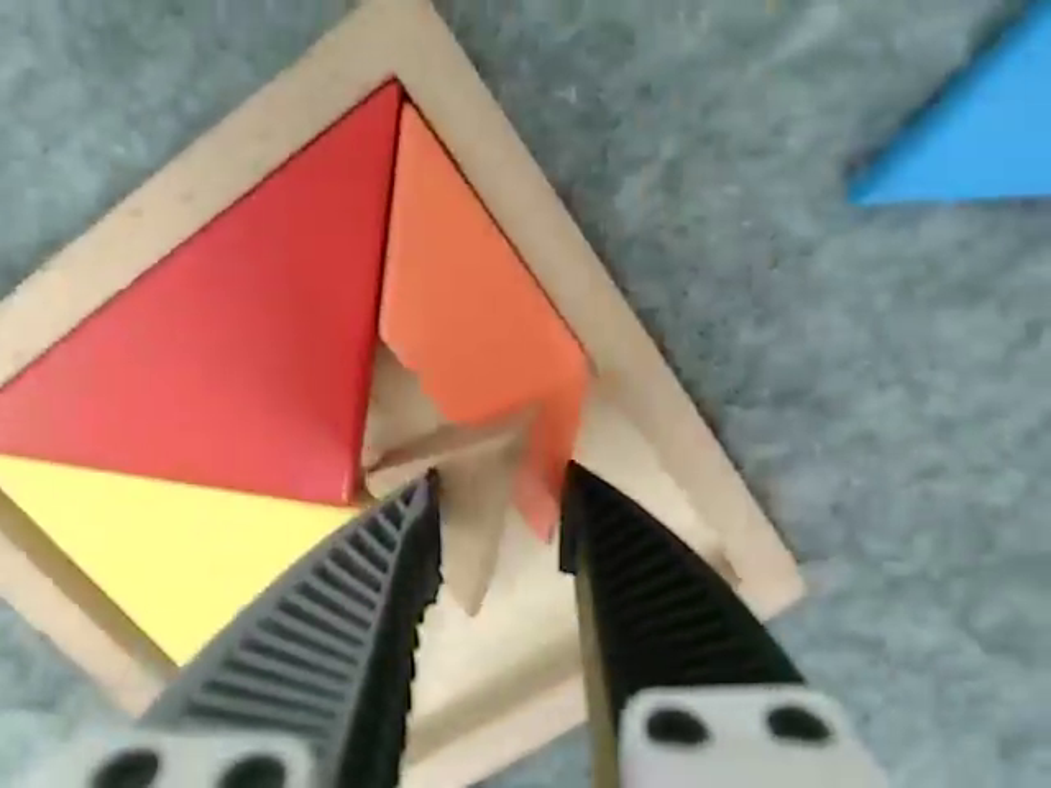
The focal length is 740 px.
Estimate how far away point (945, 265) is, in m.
0.125
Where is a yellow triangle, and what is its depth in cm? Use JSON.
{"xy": [166, 550], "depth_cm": 13.2}
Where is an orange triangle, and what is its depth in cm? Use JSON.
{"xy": [468, 314], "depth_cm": 12.1}
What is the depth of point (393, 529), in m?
0.109
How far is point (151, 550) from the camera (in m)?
0.132
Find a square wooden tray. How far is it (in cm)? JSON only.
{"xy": [649, 403], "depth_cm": 12.7}
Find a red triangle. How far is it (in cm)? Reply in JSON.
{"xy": [232, 352], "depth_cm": 12.0}
